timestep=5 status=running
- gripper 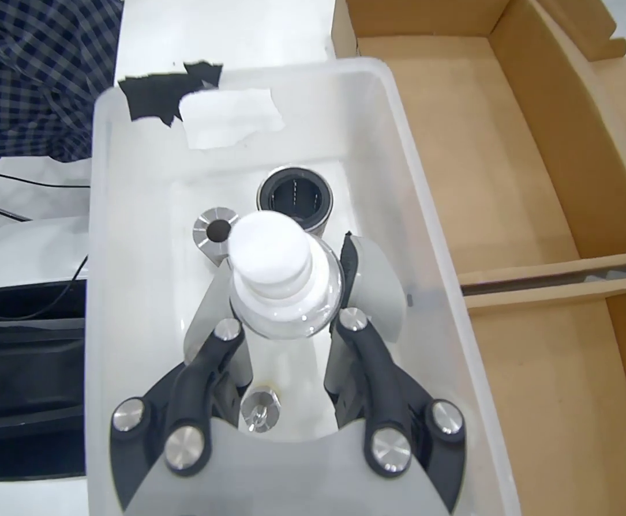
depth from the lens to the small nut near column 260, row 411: 169 millimetres.
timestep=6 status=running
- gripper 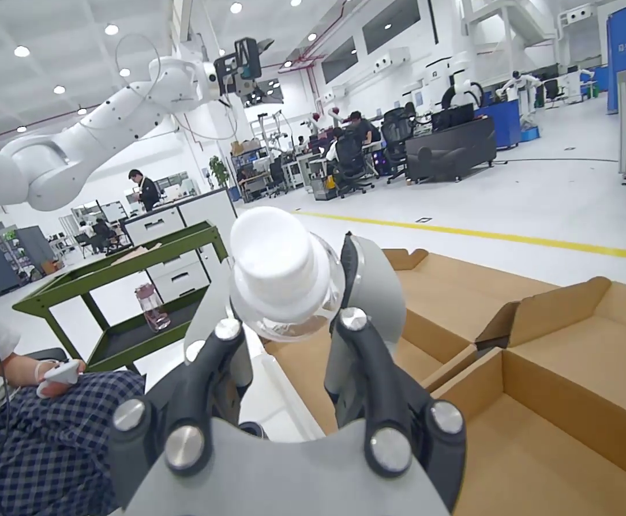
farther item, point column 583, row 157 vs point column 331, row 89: Point column 331, row 89.
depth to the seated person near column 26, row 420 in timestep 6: 478 millimetres.
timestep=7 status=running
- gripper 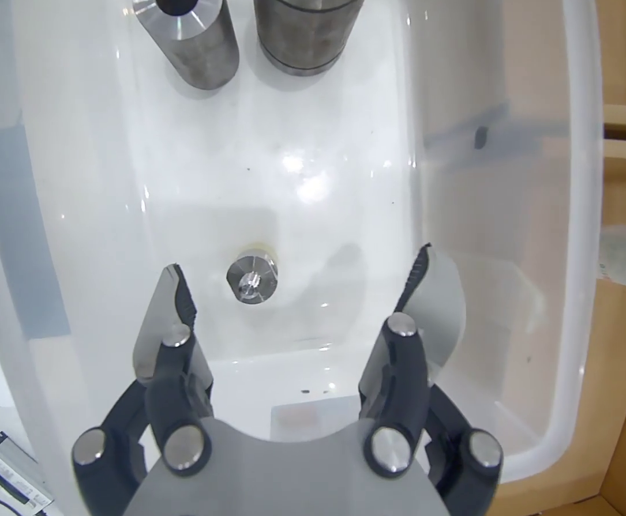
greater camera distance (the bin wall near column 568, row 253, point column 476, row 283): Point column 476, row 283.
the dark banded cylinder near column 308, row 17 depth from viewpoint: 106 millimetres.
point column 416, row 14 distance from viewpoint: 154 millimetres.
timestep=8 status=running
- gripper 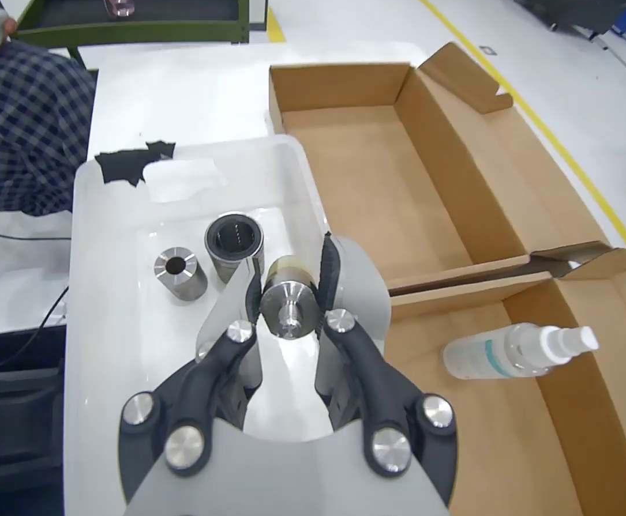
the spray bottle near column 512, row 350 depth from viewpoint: 203 millimetres.
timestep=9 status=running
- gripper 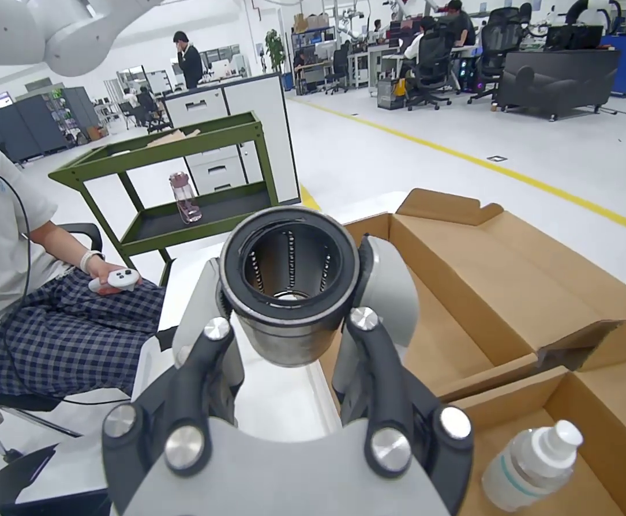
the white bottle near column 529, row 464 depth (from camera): 171 millimetres.
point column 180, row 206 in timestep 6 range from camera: 1656 millimetres.
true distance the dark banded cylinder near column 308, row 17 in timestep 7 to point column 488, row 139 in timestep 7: 90 millimetres.
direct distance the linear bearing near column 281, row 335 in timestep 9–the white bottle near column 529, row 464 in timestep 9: 200 millimetres.
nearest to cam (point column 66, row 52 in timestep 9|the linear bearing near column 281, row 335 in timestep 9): The linear bearing near column 281, row 335 in timestep 9.
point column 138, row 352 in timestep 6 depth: 983 millimetres.
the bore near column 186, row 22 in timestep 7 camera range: 106 millimetres.
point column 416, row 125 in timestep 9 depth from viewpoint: 3375 millimetres.
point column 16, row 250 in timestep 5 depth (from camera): 451 millimetres.
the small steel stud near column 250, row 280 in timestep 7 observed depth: 129 millimetres.
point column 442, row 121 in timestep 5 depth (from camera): 298 millimetres.
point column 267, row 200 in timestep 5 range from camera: 186 millimetres.
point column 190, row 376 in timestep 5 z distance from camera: 71 millimetres.
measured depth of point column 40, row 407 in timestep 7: 77 millimetres.
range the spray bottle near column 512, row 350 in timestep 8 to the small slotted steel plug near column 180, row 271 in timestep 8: 284 millimetres.
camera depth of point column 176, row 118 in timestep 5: 194 millimetres.
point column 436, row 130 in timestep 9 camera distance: 3149 millimetres.
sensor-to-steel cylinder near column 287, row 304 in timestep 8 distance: 108 millimetres.
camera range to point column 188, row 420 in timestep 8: 60 millimetres.
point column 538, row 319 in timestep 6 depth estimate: 325 millimetres.
